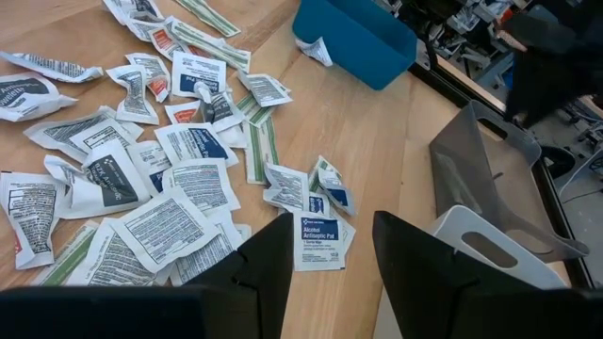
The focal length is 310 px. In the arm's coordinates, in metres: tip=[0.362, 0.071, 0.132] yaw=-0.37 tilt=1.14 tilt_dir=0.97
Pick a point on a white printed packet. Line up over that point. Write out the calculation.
White printed packet: pixel (32, 99)
Spot straight below the gripper: (231, 321)
Gap right in the picture ~ -0.167 m
Gap up in the picture ~ 0.119 m
Picture right, in the arm's axes = (cos(yaw), sin(yaw)) = (cos(-0.37), sin(-0.37)) = (0.932, -0.362)
Picture up, in the arm's axes = (-sin(yaw), cos(yaw)) = (0.362, 0.932)
Move = gap right * picture right + gap up * picture up = -0.167 * (0.932, -0.362) + 0.119 * (0.362, 0.932) = (-0.113, 0.171) m
Target = tip + move = (0.362, 0.071) + (-0.113, 0.171) = (0.249, 0.242) m
Length of the move = sqrt((-0.113)**2 + 0.171**2) = 0.205 m
Already lined up (within 0.02 m)? 0.205 >= 0.02, so no
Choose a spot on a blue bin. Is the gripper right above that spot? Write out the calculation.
Blue bin: pixel (369, 40)
Spot straight below the gripper: (231, 321)
Gap right in the picture ~ 0.116 m
Gap up in the picture ~ 0.356 m
Picture right, in the arm's axes = (cos(yaw), sin(yaw)) = (cos(-0.37), sin(-0.37)) = (0.932, -0.362)
Picture up, in the arm's axes = (-sin(yaw), cos(yaw)) = (0.362, 0.932)
Move = gap right * picture right + gap up * picture up = 0.116 * (0.932, -0.362) + 0.356 * (0.362, 0.932) = (0.237, 0.290) m
Target = tip + move = (0.362, 0.071) + (0.237, 0.290) = (0.599, 0.361) m
Length of the move = sqrt(0.237**2 + 0.290**2) = 0.375 m
Lined up (within 0.02 m)? 0.375 >= 0.02, so no
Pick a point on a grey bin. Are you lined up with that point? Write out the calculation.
Grey bin: pixel (482, 161)
Spot straight below the gripper: (231, 321)
Gap right in the picture ~ 0.229 m
Gap up in the picture ~ 0.169 m
Picture right, in the arm's axes = (cos(yaw), sin(yaw)) = (cos(-0.37), sin(-0.37)) = (0.932, -0.362)
Picture up, in the arm's axes = (-sin(yaw), cos(yaw)) = (0.362, 0.932)
Move = gap right * picture right + gap up * picture up = 0.229 * (0.932, -0.362) + 0.169 * (0.362, 0.932) = (0.275, 0.075) m
Target = tip + move = (0.362, 0.071) + (0.275, 0.075) = (0.637, 0.146) m
Length of the move = sqrt(0.275**2 + 0.075**2) = 0.285 m
Lined up (within 0.02 m)? 0.285 >= 0.02, so no
